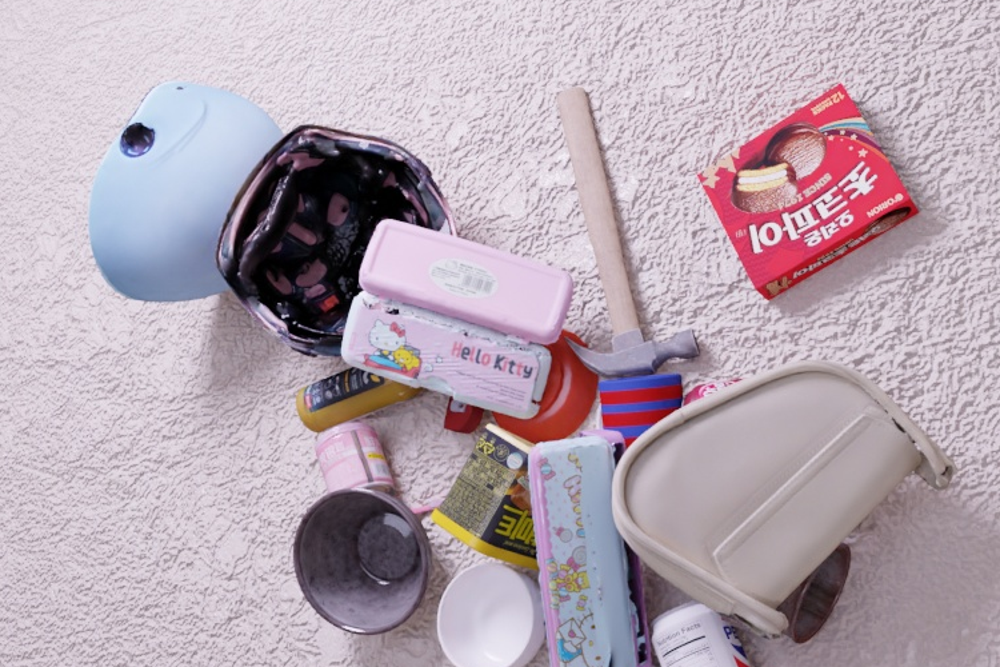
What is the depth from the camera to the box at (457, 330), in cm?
115.8
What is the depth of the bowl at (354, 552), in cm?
121.3
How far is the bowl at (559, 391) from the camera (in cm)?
120.0
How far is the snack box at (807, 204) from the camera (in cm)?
110.6
